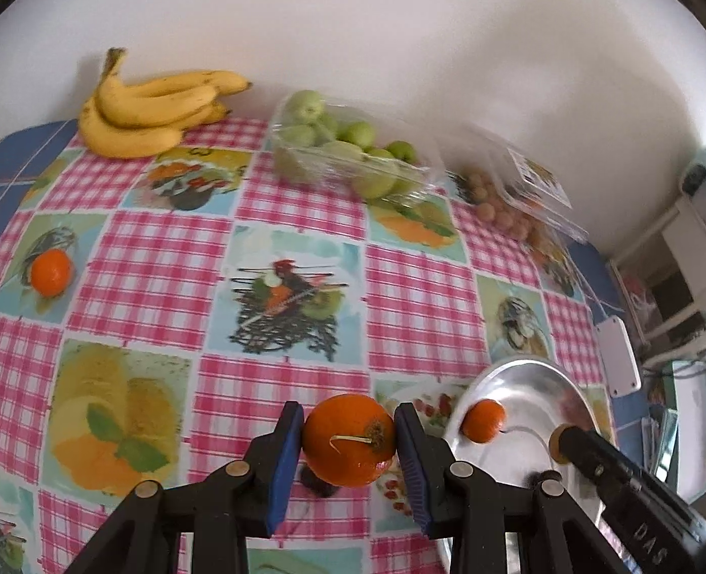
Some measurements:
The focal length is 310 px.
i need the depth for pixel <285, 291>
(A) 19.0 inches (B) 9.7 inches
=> (B) 9.7 inches
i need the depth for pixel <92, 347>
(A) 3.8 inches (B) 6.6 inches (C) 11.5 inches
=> (B) 6.6 inches
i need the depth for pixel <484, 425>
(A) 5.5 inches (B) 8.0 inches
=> (B) 8.0 inches
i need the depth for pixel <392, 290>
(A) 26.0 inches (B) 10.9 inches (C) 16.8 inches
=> (B) 10.9 inches
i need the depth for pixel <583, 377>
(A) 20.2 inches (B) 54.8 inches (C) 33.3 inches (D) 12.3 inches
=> (D) 12.3 inches
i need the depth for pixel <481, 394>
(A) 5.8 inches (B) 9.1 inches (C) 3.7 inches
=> (B) 9.1 inches
